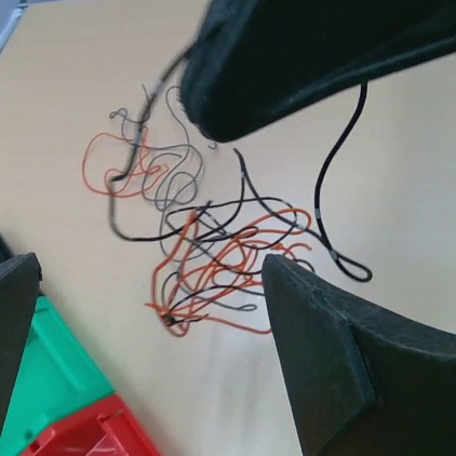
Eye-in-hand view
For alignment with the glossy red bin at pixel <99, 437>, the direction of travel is left.
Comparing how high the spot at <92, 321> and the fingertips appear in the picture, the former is lower.
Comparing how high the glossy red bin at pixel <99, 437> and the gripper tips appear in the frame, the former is lower.
